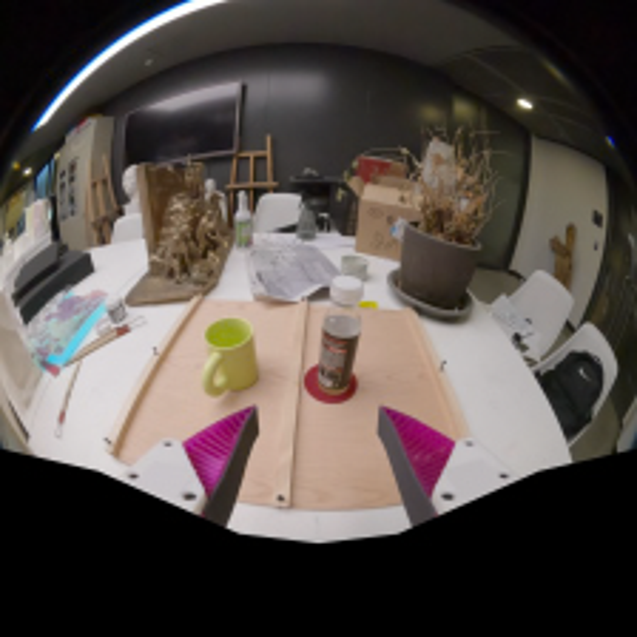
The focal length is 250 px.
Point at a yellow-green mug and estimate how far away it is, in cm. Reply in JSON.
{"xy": [231, 356], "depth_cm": 34.0}
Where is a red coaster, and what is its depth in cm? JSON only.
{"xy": [334, 396], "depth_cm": 38.9}
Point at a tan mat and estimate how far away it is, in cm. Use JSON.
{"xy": [285, 399], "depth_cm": 36.4}
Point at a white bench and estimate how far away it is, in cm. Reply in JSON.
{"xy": [507, 393], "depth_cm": 39.1}
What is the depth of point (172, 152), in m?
1.771
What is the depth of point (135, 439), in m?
0.266
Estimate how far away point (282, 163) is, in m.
2.093
